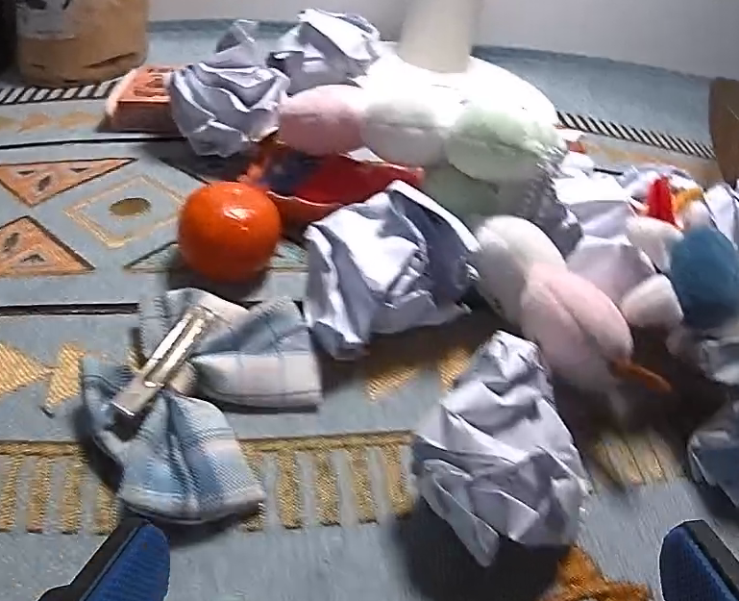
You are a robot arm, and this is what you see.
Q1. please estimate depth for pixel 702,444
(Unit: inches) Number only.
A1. 7.1

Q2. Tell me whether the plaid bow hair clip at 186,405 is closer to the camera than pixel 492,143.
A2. yes

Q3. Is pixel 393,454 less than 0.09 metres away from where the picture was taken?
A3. no

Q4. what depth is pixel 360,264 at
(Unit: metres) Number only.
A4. 0.185

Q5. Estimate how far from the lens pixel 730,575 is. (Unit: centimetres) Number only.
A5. 7.4

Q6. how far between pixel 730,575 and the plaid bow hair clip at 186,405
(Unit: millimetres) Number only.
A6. 140

